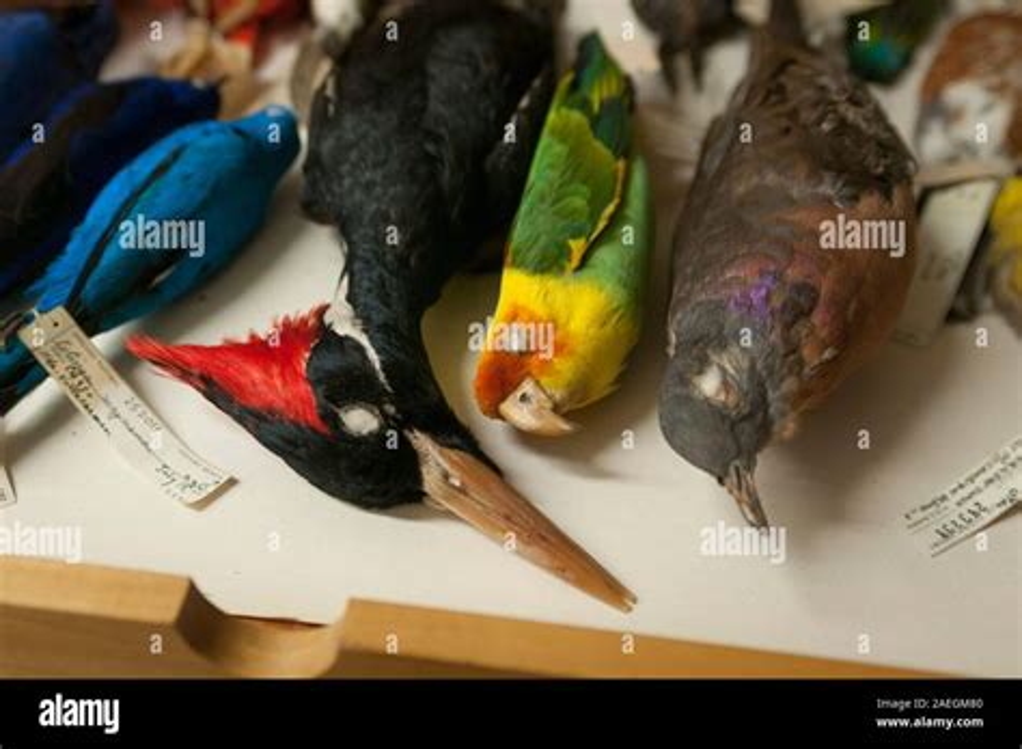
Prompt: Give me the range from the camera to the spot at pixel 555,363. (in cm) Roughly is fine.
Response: 85 centimetres

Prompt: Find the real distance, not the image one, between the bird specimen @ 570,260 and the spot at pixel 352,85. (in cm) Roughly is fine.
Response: 17 centimetres

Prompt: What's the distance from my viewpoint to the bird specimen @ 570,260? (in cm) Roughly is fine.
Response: 88 centimetres

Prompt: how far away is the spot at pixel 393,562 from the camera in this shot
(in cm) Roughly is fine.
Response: 85 centimetres

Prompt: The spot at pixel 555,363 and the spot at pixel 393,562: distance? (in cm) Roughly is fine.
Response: 12 centimetres

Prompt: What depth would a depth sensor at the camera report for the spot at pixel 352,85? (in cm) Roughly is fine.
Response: 96 centimetres

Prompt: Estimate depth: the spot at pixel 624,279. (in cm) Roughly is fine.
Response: 88 centimetres

